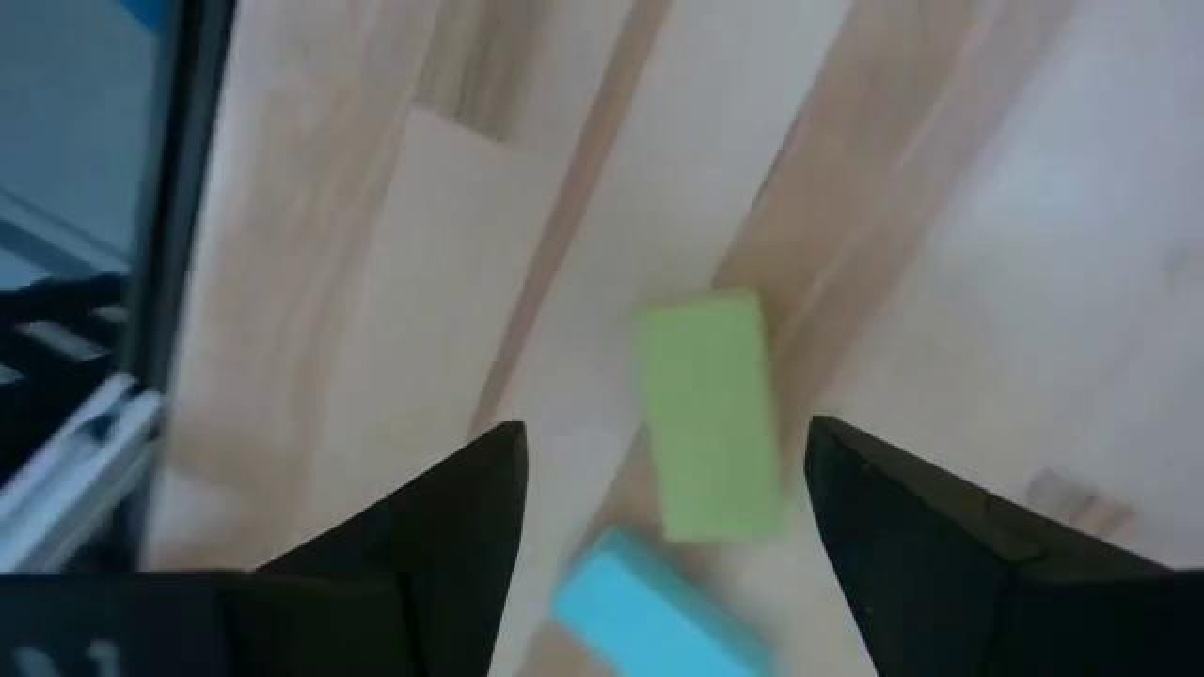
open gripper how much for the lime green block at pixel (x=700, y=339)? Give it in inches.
The lime green block at pixel (x=700, y=339) measures 1.0 inches across.
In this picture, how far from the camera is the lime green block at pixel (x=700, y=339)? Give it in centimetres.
The distance between the lens and the lime green block at pixel (x=700, y=339) is 12.5 centimetres.
